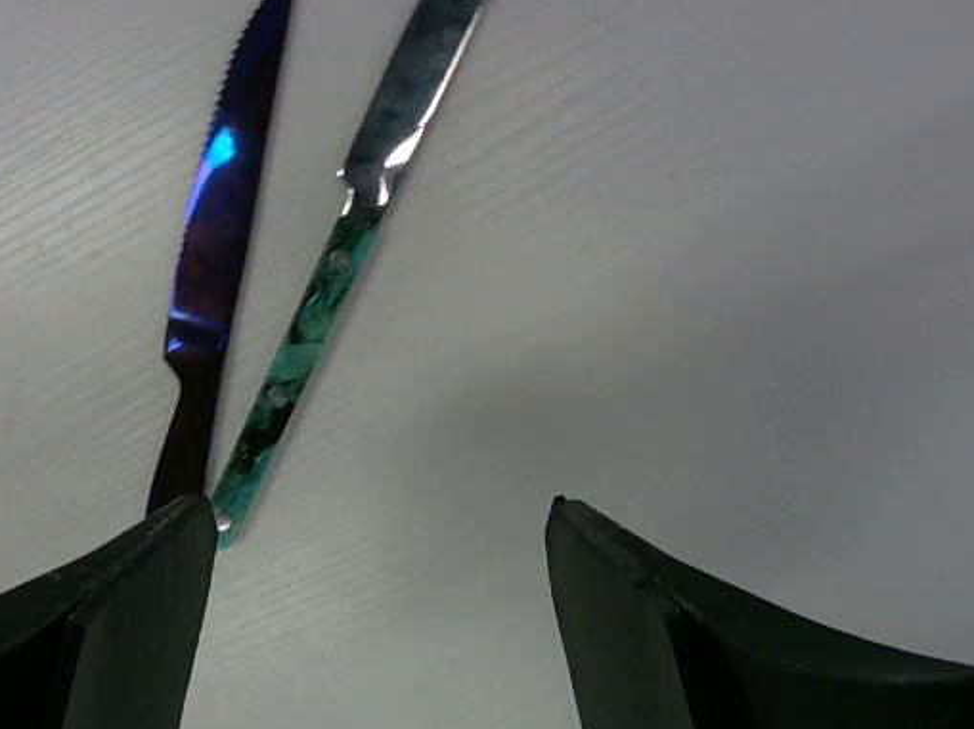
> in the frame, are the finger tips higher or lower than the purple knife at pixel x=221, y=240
lower
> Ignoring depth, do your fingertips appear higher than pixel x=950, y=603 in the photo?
yes
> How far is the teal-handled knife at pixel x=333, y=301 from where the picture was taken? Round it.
23 centimeters
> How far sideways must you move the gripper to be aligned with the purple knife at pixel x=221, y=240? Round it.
left 5 centimeters
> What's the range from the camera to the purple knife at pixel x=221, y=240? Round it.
23 centimeters
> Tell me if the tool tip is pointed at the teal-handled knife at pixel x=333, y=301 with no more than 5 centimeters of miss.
yes
